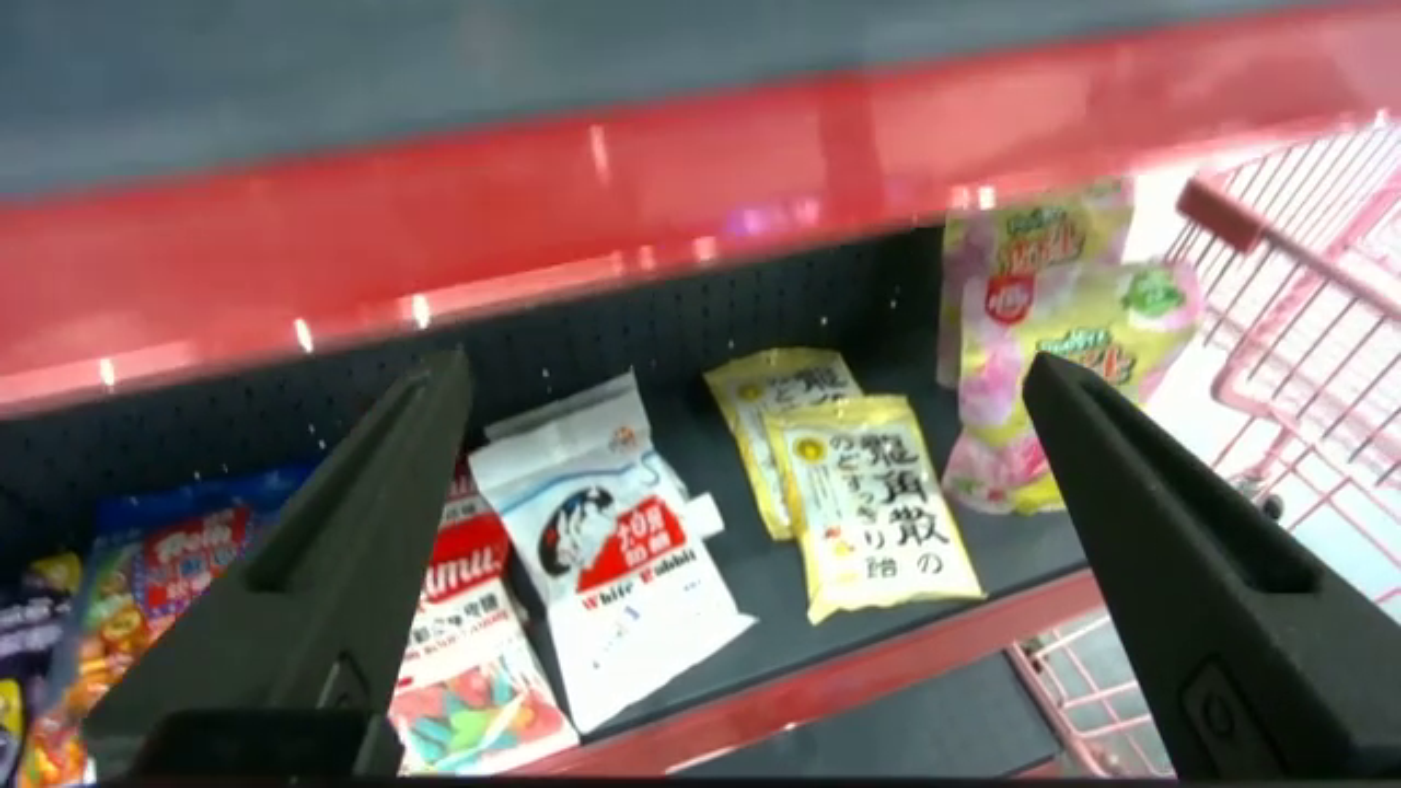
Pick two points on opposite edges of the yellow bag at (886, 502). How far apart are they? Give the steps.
True span ≈ 11.9 cm
Edges: (796, 523), (937, 491)
Span in pixels = √((937 - 796)² + (523 - 491)²) = 145 px
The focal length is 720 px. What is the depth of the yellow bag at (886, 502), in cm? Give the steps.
Distance = focal length × true span / span in pixels = 720 × 11.9 / 145 = 59.1 cm
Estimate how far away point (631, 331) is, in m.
0.620
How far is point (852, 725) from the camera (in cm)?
84.6
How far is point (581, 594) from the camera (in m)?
0.494
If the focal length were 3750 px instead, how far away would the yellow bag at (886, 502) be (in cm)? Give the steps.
Distance = focal length × true span / span in pixels = 3750 × 11.9 / 145 = 307.8 cm
